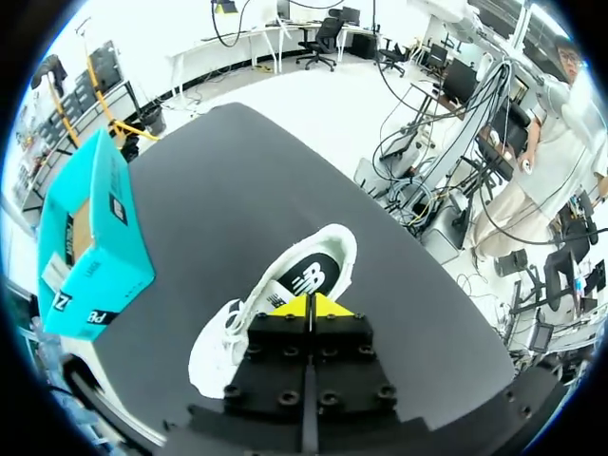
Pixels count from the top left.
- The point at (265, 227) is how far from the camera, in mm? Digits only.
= 331
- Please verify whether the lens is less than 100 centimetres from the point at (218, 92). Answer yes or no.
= No.
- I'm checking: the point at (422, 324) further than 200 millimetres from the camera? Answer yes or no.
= Yes.
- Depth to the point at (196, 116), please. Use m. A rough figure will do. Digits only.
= 1.70
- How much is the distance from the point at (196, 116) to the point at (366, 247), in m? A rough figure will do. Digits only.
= 2.25
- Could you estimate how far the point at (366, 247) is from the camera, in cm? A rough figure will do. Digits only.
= 33
